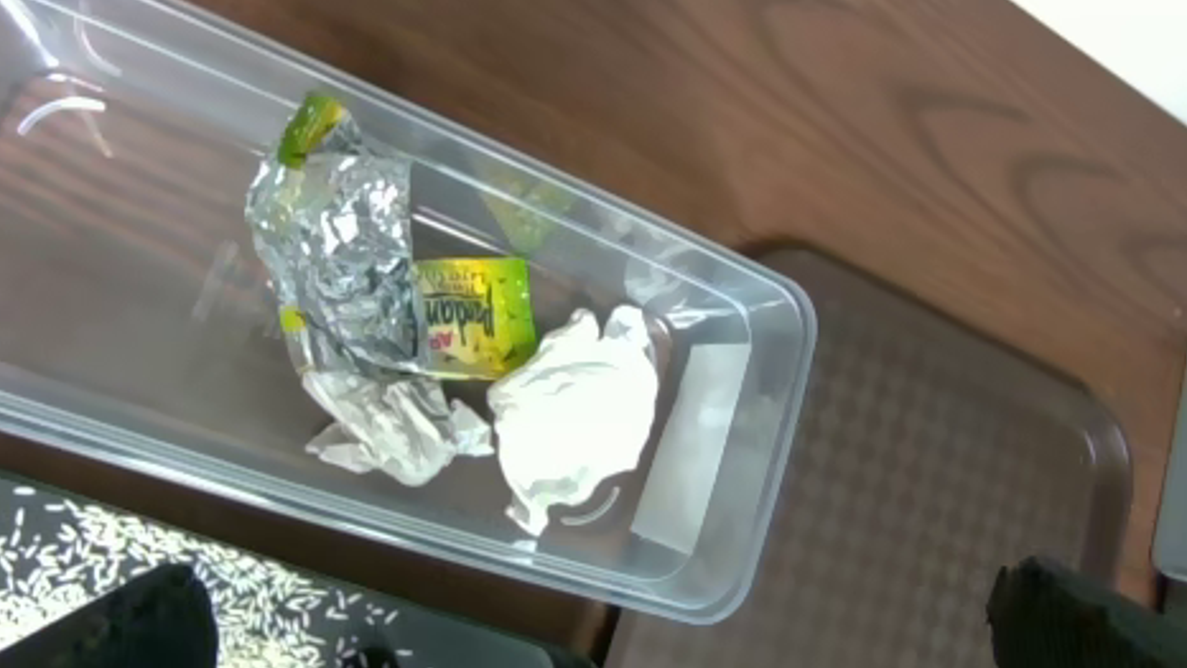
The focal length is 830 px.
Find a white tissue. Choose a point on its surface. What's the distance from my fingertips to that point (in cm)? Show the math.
Where the fingertips would meet: at (588, 606), depth ≈ 9.5 cm
White tissue: at (571, 404), depth ≈ 35.2 cm
Forward = object depth - fingertip depth = 35.2 - 9.5 = 25.7 cm
Right of the fingertips ≈ -1.0 cm
Down from the fingertips ≈ 0.5 cm
Distance = √(forward² + right² + down²) = √(25.7² + (-1.0)² + 0.5²) = 25.7 cm
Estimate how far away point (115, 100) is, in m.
0.33
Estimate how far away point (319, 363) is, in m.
0.29
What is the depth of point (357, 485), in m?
0.34
